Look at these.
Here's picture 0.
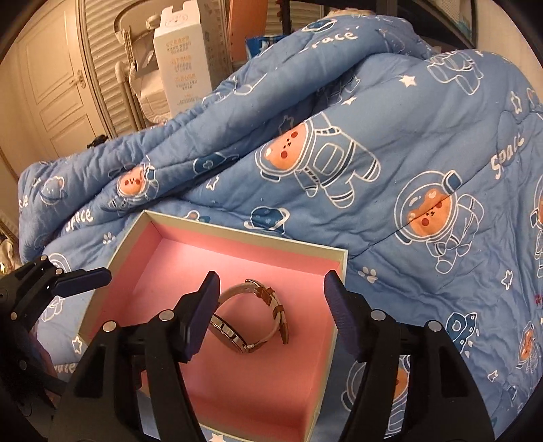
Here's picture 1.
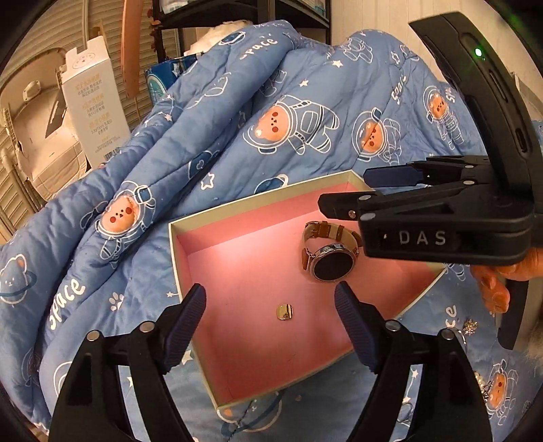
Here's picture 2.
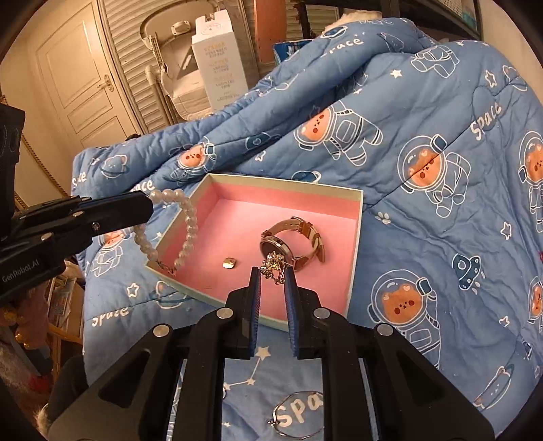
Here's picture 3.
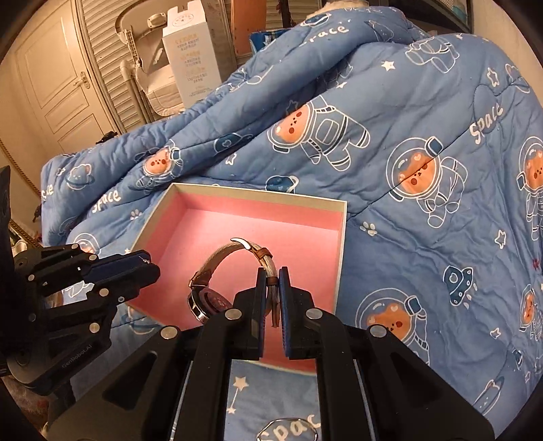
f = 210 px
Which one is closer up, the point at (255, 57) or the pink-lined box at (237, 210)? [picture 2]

The pink-lined box at (237, 210) sits closer.

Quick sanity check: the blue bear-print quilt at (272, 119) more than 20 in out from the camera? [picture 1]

no

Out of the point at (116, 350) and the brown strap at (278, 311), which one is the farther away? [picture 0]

The brown strap at (278, 311) is further away.

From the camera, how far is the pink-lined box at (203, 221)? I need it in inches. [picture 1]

7.1 in.

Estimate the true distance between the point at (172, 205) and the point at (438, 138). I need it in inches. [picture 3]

It's about 12.2 in.

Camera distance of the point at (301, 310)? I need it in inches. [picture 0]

About 6.7 in.

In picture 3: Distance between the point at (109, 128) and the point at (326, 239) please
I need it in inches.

That's roughly 86.3 in.

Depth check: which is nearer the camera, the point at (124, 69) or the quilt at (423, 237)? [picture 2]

The quilt at (423, 237), by the look of it.

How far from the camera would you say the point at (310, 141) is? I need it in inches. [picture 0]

The point at (310, 141) sits about 6.5 in away.

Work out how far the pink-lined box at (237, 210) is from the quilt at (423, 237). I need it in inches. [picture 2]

That's roughly 9.8 in.

